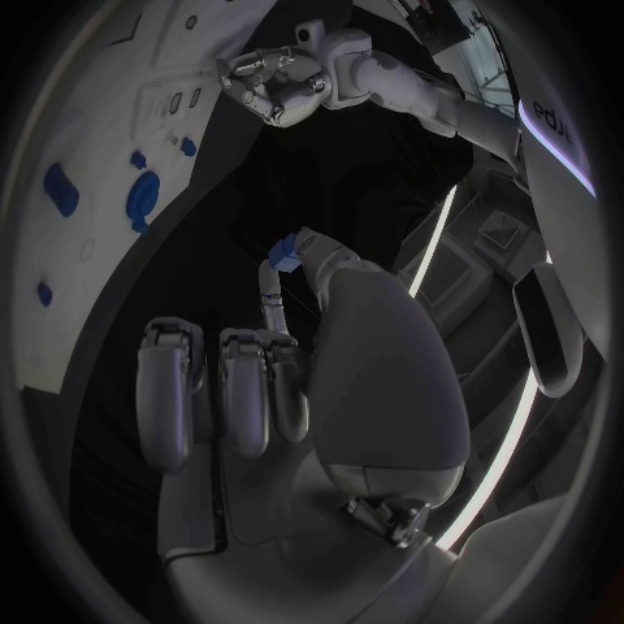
pixel (401, 267) z distance from camera	234.0 centimetres
pixel (399, 181) distance to camera	93.1 centimetres
pixel (181, 209) depth	35.4 centimetres
nearer the camera, pixel (191, 185) or pixel (441, 286)	Pixel (191, 185)
sensor-to-pixel (258, 129) distance	48.7 centimetres
pixel (191, 185) to pixel (258, 129) straight line	34.1 centimetres
pixel (453, 229) depth (from camera)	206.7 centimetres
distance from pixel (453, 229) to pixel (399, 181)	206.1 centimetres
